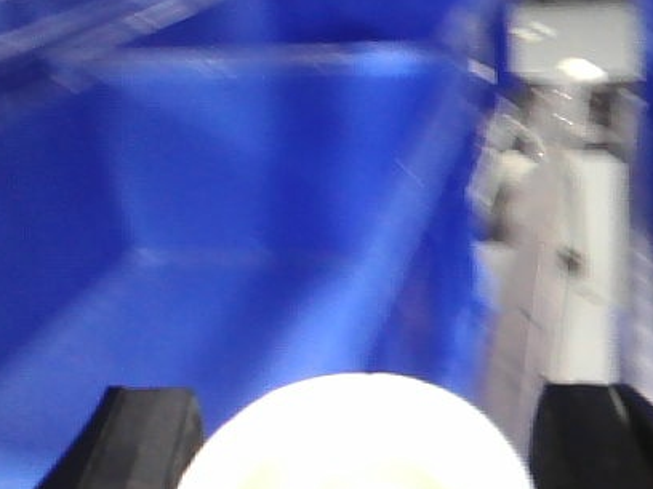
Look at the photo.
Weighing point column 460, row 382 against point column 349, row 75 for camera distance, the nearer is point column 460, row 382.
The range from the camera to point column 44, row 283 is 0.603 metres.
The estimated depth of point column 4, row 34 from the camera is 1.041 metres.
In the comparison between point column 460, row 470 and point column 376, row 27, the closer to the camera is point column 460, row 470.
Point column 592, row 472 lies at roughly 0.091 metres from the camera.
